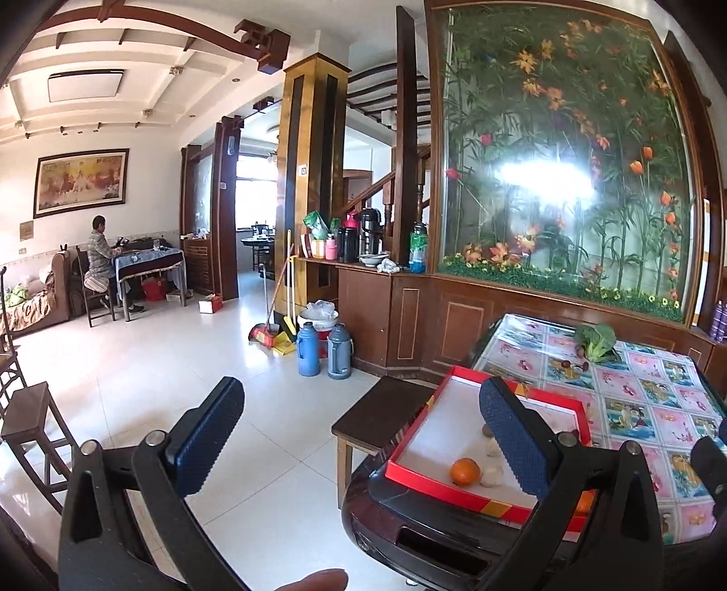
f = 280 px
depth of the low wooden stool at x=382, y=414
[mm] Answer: about 784 mm
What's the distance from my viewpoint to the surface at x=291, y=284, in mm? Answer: about 2201 mm
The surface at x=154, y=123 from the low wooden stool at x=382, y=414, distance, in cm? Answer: about 512.0 cm
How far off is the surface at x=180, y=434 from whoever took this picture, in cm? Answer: about 6.5 cm
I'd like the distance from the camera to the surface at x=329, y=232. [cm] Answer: about 202.8 cm
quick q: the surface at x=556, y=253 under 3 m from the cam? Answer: yes
